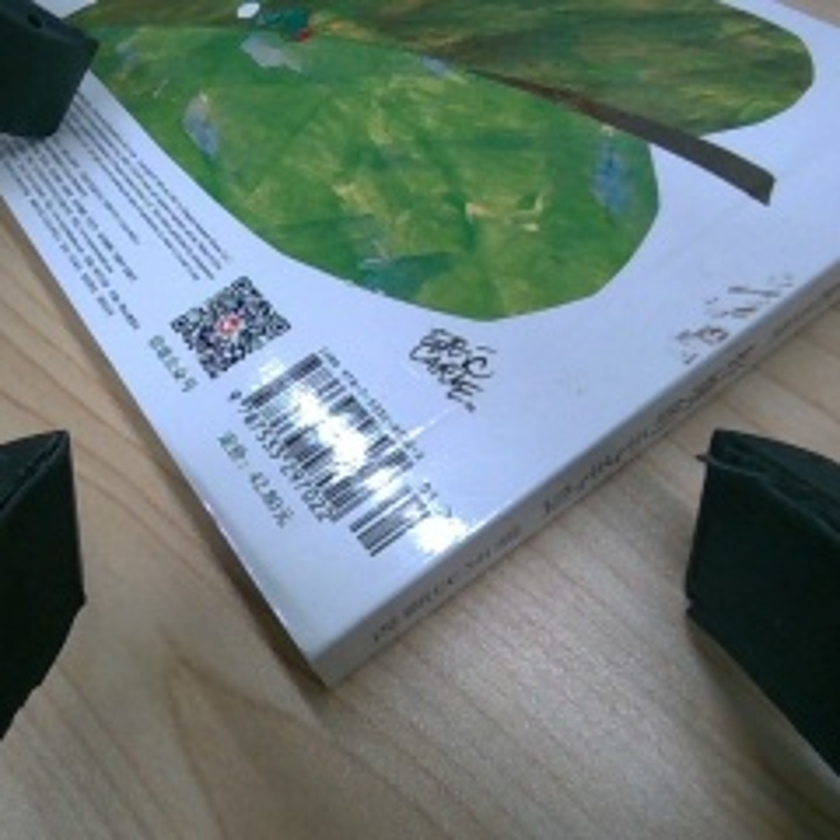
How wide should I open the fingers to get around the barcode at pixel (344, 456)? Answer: About 1.4 cm
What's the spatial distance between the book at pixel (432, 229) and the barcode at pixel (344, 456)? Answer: About 4.1 cm
